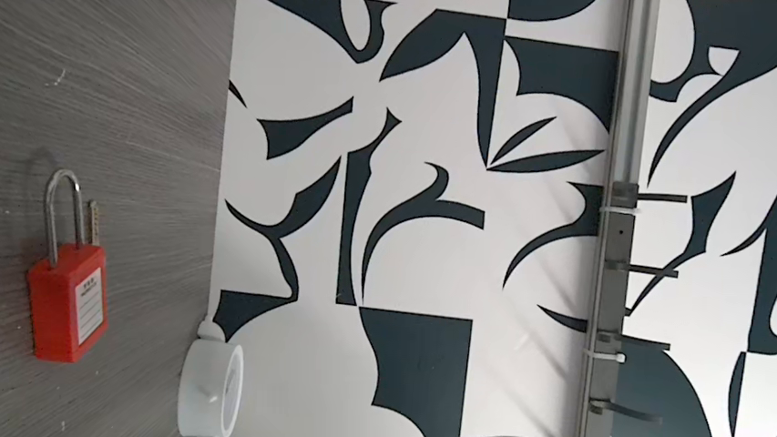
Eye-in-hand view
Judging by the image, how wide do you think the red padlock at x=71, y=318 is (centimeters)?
Approximately 3.4 centimeters.

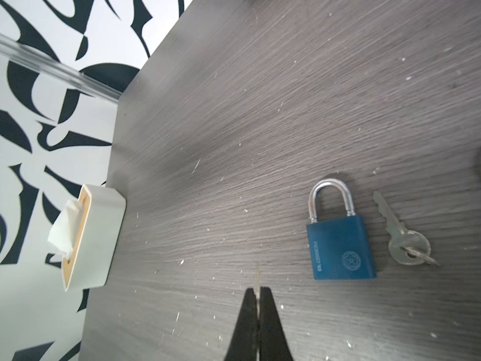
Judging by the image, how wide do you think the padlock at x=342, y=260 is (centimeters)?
Approximately 3.6 centimeters.

